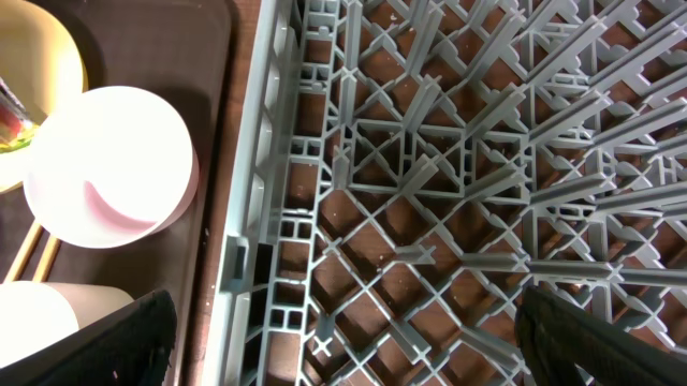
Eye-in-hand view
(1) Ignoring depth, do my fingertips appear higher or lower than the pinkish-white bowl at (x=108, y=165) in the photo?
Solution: lower
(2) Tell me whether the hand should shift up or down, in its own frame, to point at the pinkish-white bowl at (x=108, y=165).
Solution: down
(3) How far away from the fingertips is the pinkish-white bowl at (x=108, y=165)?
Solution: approx. 27.8 centimetres
